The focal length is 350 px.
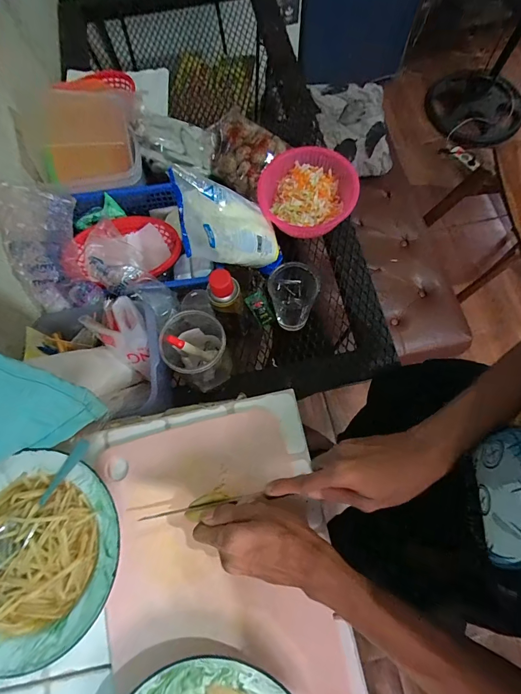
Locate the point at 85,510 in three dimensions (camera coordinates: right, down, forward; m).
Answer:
(-0.205, 0.192, 0.405)

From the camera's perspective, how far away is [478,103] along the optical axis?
5.340 feet

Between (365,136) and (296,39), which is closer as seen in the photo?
(365,136)

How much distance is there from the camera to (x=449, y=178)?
1.680 metres

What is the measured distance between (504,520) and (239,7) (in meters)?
1.256

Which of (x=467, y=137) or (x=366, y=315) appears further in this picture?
(x=467, y=137)

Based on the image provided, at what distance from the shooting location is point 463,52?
1.896 metres

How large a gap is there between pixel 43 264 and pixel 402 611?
664 mm

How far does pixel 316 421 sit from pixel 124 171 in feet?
3.435

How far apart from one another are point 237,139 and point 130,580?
78.3cm

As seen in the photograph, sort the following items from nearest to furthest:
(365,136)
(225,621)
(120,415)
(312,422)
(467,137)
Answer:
(225,621)
(120,415)
(365,136)
(312,422)
(467,137)

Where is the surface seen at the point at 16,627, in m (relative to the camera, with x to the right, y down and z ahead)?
(-0.261, 0.300, 0.370)

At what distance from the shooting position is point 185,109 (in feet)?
2.801

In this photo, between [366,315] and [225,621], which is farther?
[366,315]

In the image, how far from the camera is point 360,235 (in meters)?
1.123

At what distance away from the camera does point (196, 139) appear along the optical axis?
0.741 meters

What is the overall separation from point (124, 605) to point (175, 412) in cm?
21.5

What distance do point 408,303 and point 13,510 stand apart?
3.354 ft

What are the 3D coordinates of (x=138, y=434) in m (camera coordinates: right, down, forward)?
(-0.154, 0.111, 0.437)

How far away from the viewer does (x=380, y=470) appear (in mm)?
336

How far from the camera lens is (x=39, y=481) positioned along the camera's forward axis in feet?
1.366

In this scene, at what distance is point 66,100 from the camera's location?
2.037ft

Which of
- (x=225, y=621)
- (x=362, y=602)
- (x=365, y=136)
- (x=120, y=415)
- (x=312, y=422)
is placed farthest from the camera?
(x=312, y=422)
